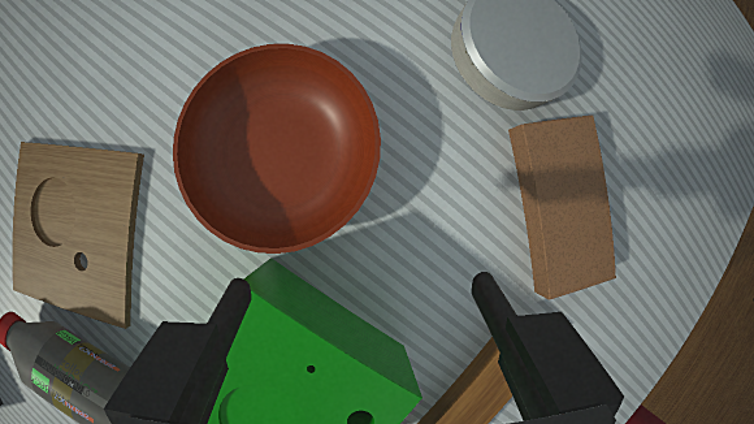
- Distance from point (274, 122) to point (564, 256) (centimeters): 20.4 cm
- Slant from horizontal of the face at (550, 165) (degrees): 0°
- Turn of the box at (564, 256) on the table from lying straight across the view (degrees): 78°
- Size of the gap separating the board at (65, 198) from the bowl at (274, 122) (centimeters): 4.5 cm
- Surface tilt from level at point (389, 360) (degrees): 90°
